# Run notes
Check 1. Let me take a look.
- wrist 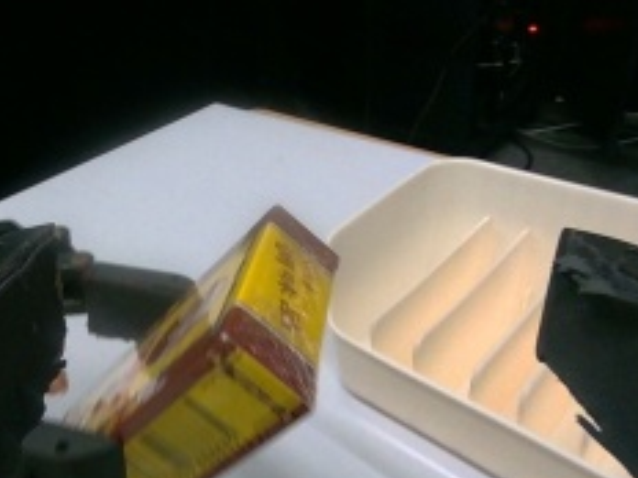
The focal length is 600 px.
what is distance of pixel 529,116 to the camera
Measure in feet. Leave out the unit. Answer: 7.2
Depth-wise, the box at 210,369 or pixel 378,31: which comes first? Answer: box at 210,369
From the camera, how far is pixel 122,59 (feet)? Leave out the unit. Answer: 4.4
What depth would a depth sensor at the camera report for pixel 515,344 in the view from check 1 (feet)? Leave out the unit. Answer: 1.0
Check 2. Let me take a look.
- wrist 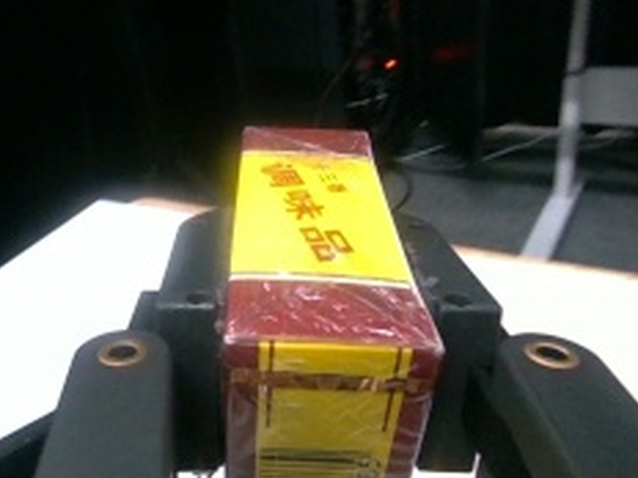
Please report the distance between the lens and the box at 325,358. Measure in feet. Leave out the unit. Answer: 0.2
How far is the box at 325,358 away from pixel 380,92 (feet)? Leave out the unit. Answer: 6.8
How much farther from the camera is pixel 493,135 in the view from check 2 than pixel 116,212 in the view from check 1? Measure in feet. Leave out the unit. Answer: 5.7
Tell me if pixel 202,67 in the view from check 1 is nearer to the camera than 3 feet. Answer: No.
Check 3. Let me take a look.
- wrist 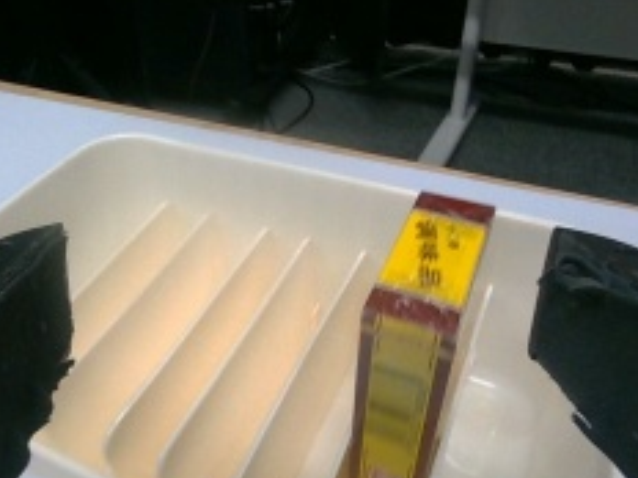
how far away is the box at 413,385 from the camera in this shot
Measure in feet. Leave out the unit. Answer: 0.5
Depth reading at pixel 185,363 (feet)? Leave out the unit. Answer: 0.7
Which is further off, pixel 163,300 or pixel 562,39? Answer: pixel 562,39
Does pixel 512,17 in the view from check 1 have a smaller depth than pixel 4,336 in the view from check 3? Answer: No.
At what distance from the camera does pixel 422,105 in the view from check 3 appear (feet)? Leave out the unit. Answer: 6.3
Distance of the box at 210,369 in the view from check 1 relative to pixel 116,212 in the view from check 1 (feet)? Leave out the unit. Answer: 1.5
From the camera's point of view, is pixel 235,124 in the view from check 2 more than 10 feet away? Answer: No.
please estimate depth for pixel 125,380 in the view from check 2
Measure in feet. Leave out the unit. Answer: 0.2
